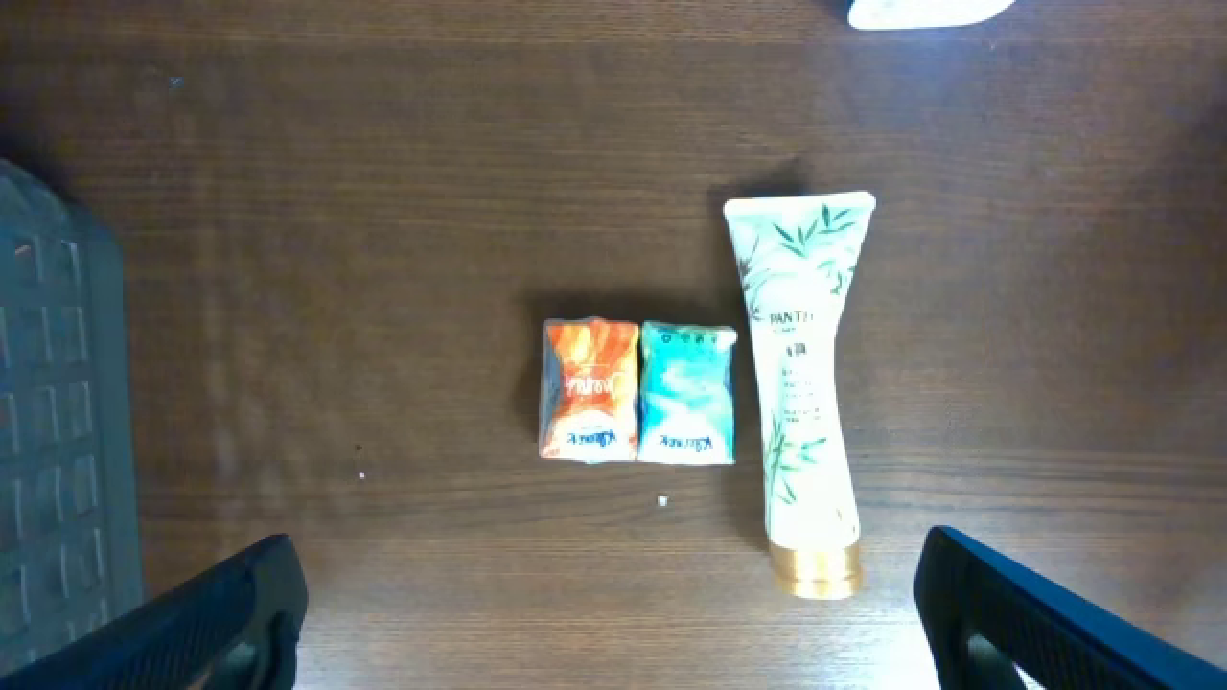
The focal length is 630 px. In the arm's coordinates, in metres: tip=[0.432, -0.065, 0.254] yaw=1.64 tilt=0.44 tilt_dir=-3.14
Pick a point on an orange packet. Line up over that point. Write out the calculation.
Orange packet: at (589, 367)
Where the gripper would land: (600, 402)
Gap right in the picture ≈ -0.007 m
Gap up in the picture ≈ 0.019 m
Picture right, in the arm's axes = (cos(yaw), sin(yaw)) = (cos(1.64), sin(1.64)) = (-0.069, 0.998)
Picture up, in the arm's axes = (-sin(yaw), cos(yaw)) = (-0.998, -0.069)
Move = gap right × picture right + gap up × picture up = -0.007 × (-0.069, 0.998) + 0.019 × (-0.998, -0.069) = (-0.018, -0.008) m
Target = tip + move = (0.432, -0.065) + (-0.018, -0.008) = (0.414, -0.073) m
Length of the move = √((-0.018)² + (-0.008)²) = 0.01970 m
Lined up to begin with (within 0.02 m)? 0.01970 < 0.02, so yes
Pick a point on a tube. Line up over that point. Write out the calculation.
Tube: at (798, 232)
Where the gripper would land: (600, 402)
Gap right in the picture ≈ 0.101 m
Gap up in the picture ≈ 0.089 m
Picture right, in the arm's axes = (cos(yaw), sin(yaw)) = (cos(1.64), sin(1.64)) = (-0.069, 0.998)
Picture up, in the arm's axes = (-sin(yaw), cos(yaw)) = (-0.998, -0.069)
Move = gap right × picture right + gap up × picture up = 0.101 × (-0.069, 0.998) + 0.089 × (-0.998, -0.069) = (-0.096, 0.095) m
Target = tip + move = (0.432, -0.065) + (-0.096, 0.095) = (0.336, 0.030) m
Length of the move = √((-0.096)² + 0.095²) = 0.135 m
Lined up to begin with (within 0.02 m)? 0.135 ≥ 0.02, so no
